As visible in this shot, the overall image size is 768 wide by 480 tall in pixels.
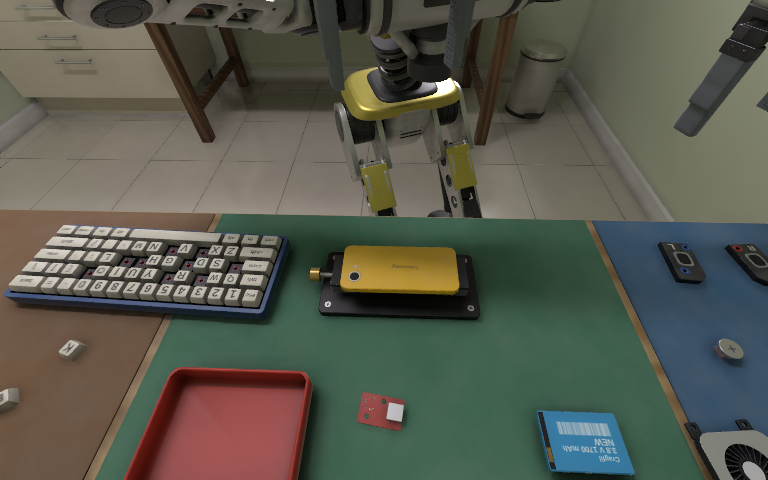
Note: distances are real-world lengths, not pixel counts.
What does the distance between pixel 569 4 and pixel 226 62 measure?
7.095 ft

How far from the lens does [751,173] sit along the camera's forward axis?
3.614 ft

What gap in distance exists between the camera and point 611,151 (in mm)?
1805

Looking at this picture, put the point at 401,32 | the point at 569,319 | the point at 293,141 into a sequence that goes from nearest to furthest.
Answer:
the point at 569,319 → the point at 401,32 → the point at 293,141

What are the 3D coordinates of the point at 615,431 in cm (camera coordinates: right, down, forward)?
(19.5, 16.1, 28.4)

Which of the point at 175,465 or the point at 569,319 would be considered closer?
the point at 175,465

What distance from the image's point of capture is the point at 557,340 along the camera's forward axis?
35.0 centimetres

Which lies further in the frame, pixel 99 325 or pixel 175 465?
pixel 99 325

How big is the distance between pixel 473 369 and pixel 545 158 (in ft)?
5.876

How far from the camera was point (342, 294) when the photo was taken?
37.9 cm

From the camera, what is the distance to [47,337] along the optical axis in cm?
36.0

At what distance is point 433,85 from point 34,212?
0.791 m

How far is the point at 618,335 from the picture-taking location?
13.87 inches

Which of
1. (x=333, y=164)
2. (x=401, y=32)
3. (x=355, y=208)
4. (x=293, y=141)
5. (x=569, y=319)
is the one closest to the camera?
(x=569, y=319)

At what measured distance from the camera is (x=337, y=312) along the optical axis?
365 mm

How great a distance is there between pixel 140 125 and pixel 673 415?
2.681 m

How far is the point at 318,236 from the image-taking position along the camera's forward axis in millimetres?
445

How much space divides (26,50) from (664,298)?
290.2 cm

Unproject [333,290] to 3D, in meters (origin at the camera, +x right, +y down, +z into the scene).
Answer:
(-0.056, 0.056, 0.372)

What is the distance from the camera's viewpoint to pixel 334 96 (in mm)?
2305

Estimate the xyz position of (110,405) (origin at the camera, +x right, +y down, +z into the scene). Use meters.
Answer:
(-0.256, 0.155, 0.316)

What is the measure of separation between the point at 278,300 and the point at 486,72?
246.5 centimetres

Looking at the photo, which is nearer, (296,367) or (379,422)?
(379,422)
